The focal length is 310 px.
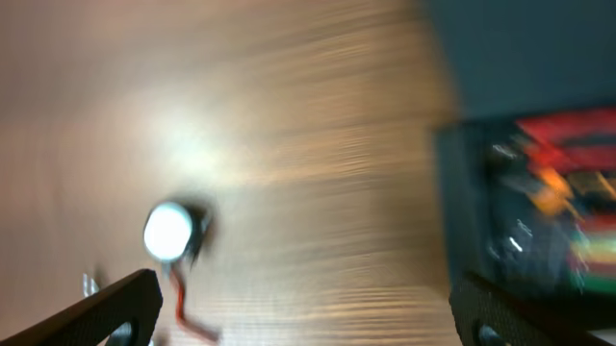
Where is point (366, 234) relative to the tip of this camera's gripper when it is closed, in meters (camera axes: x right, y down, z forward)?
(0.061, 0.030, 0.228)

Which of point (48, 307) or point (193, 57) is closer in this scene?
point (193, 57)

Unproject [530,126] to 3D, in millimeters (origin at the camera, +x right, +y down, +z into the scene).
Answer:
(213, -45, 295)

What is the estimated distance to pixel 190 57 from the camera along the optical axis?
33.7 centimetres

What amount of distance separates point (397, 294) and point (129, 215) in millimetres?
302

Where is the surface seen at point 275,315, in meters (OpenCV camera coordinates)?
(-0.034, 0.152, 0.333)

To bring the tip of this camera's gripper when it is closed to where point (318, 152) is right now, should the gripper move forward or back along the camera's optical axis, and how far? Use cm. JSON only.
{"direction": "forward", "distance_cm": 23.1}

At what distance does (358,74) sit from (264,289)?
24.8cm

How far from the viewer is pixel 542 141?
0.967 ft

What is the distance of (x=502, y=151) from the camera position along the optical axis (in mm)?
300

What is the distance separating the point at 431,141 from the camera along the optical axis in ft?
1.031

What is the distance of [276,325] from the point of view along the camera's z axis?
334mm

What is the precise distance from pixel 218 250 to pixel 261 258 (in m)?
0.048

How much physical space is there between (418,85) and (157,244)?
304 millimetres

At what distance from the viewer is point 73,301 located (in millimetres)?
354

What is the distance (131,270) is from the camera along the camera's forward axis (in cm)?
34.7

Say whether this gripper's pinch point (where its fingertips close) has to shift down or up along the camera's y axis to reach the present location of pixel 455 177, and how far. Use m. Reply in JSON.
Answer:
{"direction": "up", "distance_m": 0.030}

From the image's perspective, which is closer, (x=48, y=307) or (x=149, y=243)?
(x=149, y=243)

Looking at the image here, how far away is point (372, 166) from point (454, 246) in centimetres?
11.6

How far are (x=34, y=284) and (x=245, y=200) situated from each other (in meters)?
0.272

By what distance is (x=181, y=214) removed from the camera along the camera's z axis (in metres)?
0.302

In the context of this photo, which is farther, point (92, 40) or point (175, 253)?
point (92, 40)

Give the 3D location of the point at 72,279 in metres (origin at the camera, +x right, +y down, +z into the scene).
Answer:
(-0.270, 0.121, 0.354)

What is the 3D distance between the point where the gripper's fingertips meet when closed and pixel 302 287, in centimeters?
25.1

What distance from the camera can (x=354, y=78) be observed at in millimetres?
321
